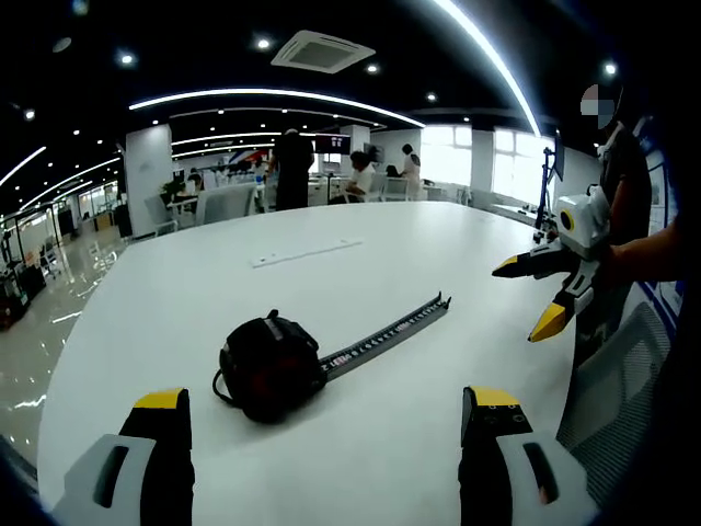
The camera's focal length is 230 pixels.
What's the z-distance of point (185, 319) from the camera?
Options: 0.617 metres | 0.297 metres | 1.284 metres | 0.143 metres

0.297 metres

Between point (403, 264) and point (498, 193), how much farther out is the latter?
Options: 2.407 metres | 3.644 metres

3.644 metres

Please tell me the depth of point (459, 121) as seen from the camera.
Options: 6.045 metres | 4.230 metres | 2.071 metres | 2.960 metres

4.230 metres

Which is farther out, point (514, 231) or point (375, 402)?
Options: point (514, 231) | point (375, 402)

point (514, 231)

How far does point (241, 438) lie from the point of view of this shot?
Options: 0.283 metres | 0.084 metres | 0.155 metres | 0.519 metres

0.155 metres

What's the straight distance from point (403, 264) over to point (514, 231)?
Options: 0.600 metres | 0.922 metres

0.922 metres

